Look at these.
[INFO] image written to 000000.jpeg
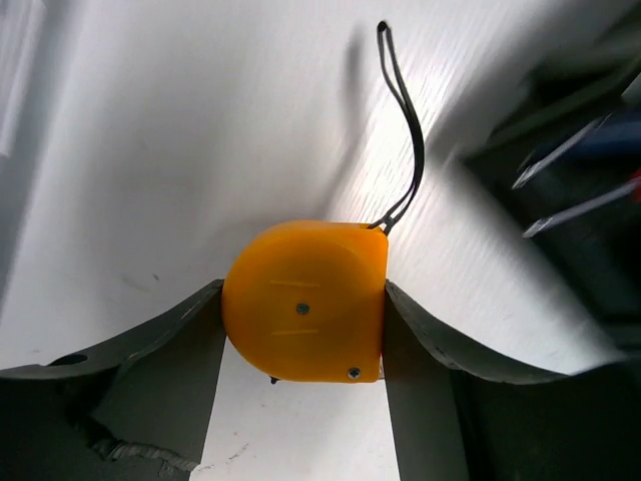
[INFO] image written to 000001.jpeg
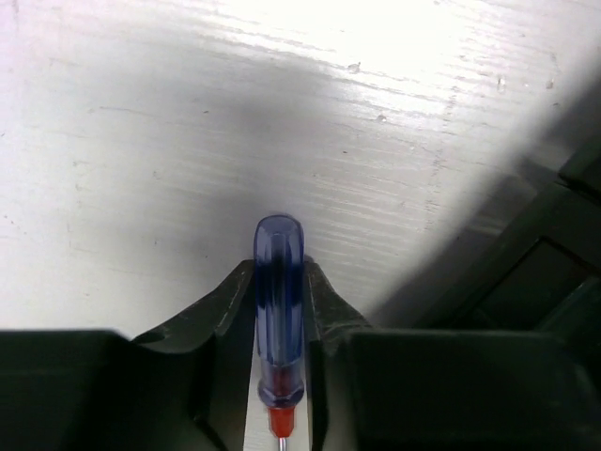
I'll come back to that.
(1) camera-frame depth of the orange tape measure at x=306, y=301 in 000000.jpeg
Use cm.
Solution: 12.9 centimeters
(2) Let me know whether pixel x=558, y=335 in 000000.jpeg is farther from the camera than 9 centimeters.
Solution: Yes
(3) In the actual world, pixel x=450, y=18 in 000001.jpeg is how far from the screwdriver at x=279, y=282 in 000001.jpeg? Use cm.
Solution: 10.5 centimeters
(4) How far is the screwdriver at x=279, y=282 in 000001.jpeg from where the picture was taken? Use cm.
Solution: 13.7 centimeters
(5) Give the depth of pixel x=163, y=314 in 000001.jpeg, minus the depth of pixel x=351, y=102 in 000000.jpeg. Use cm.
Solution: -2.4 centimeters
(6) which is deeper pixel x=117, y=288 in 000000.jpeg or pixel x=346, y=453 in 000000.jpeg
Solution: Pixel x=346, y=453 in 000000.jpeg
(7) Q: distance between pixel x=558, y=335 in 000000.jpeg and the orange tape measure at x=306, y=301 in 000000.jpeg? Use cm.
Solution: 17.1 centimeters
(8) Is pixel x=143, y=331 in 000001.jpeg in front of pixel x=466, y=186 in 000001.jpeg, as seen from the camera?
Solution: No
